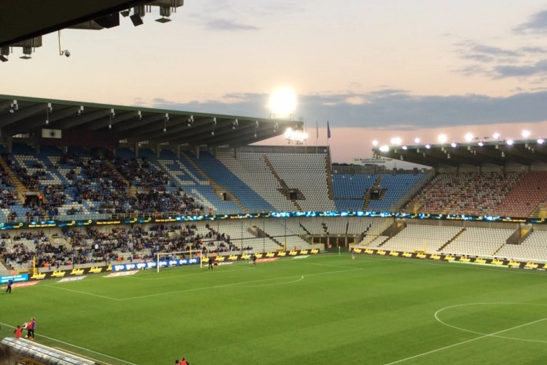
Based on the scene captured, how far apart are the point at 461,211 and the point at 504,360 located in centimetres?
4938

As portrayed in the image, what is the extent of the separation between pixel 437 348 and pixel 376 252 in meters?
45.5

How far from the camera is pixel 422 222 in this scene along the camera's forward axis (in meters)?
79.5

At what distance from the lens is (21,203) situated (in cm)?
6109

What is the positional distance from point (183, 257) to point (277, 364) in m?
40.6

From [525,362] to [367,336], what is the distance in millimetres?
7870

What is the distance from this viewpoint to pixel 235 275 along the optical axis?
57625 mm

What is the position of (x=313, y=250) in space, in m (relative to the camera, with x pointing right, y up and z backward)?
(4.88, -8.24, -77.50)

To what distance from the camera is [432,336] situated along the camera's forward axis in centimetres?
3266

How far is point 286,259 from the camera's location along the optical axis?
71.4 metres

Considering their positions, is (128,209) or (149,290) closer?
(149,290)

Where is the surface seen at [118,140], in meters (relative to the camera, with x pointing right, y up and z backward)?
(-18.32, 4.92, -75.62)

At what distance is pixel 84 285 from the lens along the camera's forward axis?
2036 inches

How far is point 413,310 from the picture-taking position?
3997 centimetres

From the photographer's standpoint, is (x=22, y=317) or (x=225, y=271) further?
(x=225, y=271)

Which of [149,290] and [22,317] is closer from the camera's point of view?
[22,317]

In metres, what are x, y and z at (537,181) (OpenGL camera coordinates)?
(30.58, 0.13, -74.31)

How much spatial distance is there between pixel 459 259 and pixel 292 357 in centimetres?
4281

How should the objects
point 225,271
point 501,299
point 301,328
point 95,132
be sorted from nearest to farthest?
point 301,328, point 501,299, point 225,271, point 95,132

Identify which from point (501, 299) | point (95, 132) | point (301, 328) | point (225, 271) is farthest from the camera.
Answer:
point (95, 132)

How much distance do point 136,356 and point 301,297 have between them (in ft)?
59.0

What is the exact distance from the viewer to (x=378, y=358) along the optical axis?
93.9 feet

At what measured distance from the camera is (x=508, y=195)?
74375mm
